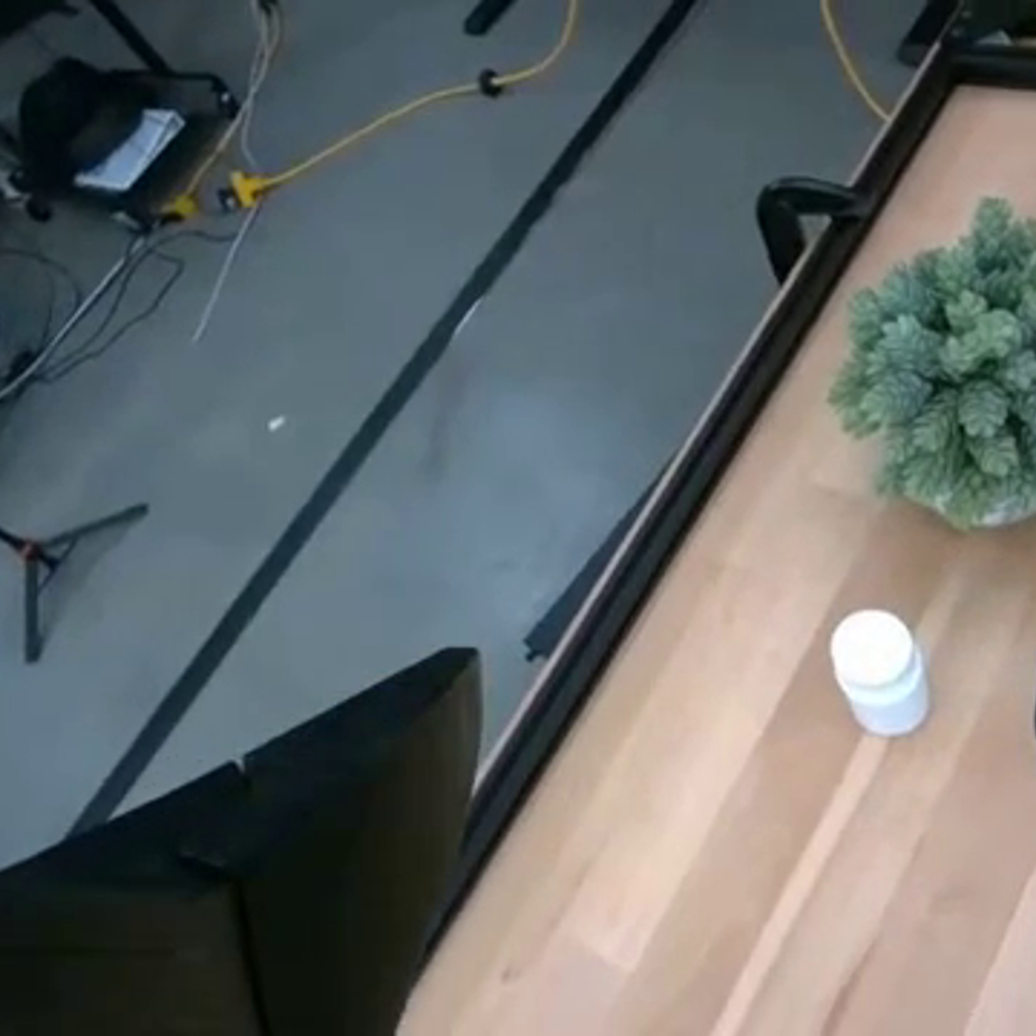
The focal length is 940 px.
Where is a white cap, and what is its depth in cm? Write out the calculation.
Pixel: (870, 646)
Endpoints: (833, 648), (913, 648)
Size in the image = 913 - 833 = 80 px
Actual size ≈ 3.5 cm
Depth = focal length · actual size / size in the image = 940 · 3.5 / 80 = 41.1 cm
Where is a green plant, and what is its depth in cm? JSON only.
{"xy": [997, 387], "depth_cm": 40.6}
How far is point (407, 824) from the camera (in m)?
0.087
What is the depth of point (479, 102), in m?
2.584
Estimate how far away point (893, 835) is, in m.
0.439
